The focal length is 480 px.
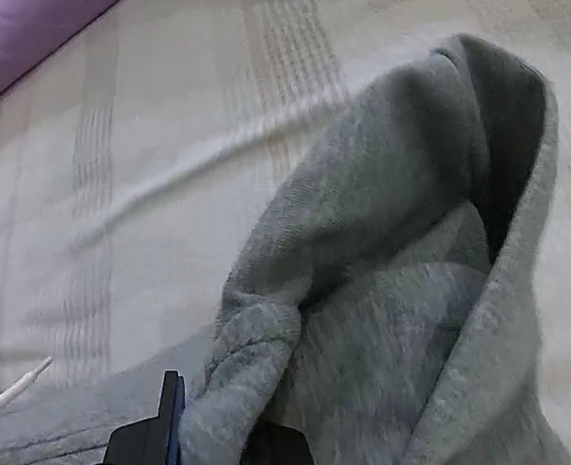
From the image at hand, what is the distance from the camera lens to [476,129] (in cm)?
14.1

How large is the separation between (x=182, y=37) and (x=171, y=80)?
2.25 inches

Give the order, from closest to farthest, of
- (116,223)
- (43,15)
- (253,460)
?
1. (253,460)
2. (116,223)
3. (43,15)

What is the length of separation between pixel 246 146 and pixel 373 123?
253mm

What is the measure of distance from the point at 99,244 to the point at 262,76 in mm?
204

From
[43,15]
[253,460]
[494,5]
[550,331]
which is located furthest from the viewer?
[43,15]

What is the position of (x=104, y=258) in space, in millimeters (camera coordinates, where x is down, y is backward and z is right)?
(21, -392, -156)

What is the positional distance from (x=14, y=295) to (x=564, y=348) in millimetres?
478

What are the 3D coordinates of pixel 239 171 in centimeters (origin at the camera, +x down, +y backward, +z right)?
(-4.7, -36.8, -3.5)

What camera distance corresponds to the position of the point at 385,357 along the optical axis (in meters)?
0.135

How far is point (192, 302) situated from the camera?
342mm

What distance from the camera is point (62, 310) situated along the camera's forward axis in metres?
0.389

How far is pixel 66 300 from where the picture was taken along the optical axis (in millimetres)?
392

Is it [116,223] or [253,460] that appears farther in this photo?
[116,223]

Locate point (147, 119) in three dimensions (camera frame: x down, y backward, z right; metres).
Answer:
(-0.109, -0.432, -0.128)

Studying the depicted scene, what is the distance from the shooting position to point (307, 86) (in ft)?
1.215

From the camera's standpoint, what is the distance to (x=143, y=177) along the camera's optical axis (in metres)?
0.408

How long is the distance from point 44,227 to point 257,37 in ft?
0.925

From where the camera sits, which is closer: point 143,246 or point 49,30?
point 143,246

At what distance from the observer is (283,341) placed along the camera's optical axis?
10.6cm

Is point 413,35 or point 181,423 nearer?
point 181,423

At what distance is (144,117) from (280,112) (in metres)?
0.145

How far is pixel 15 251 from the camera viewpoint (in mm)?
451
